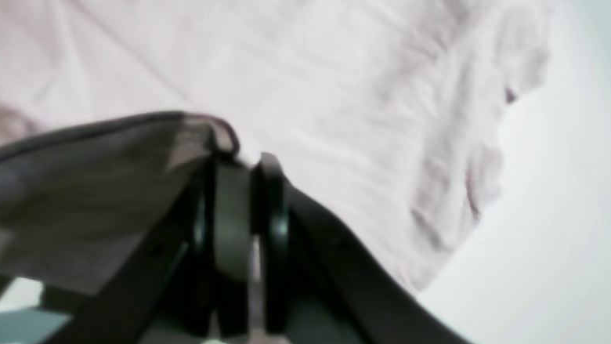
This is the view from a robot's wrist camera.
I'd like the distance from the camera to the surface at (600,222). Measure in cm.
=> 49.5
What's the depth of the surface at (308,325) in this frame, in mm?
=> 84
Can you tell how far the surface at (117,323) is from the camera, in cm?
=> 6.0
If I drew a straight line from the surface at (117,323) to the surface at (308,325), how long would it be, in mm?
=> 38
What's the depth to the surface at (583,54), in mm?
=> 472
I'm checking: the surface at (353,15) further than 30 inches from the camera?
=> no
